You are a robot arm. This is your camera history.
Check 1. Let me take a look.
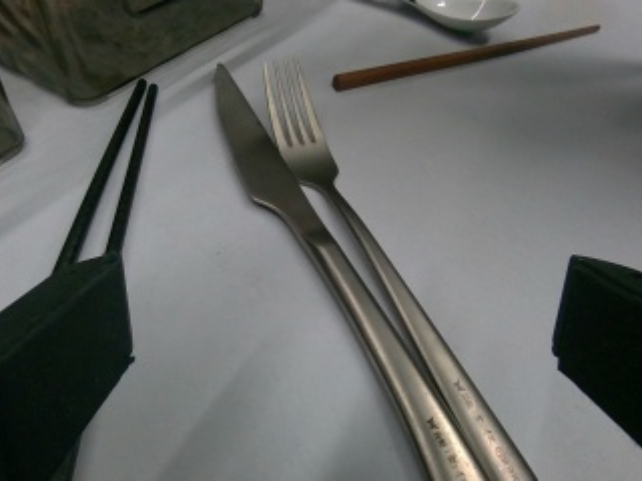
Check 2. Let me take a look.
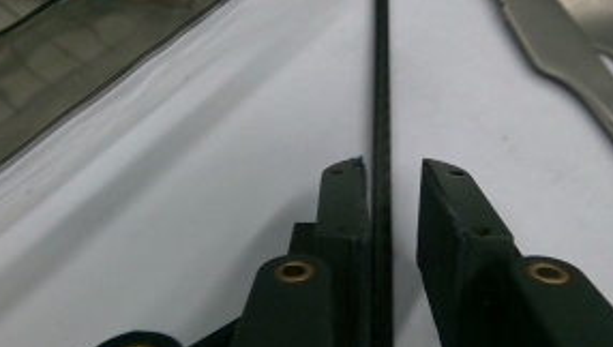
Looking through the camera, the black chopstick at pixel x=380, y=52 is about 143 mm away.
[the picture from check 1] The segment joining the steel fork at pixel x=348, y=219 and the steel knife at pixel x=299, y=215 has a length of 20 mm.
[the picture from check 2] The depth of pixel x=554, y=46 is 140 mm.
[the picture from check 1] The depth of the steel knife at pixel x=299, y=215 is 170 mm.
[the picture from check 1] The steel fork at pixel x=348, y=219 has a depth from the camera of 175 mm.
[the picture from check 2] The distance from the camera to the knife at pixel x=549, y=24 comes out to 143 mm.
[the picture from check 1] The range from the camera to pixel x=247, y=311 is 146 mm.
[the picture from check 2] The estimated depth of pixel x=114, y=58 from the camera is 134 mm.
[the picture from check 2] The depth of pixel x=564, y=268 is 66 mm.
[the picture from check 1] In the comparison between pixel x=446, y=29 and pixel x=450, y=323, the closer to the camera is pixel x=450, y=323.
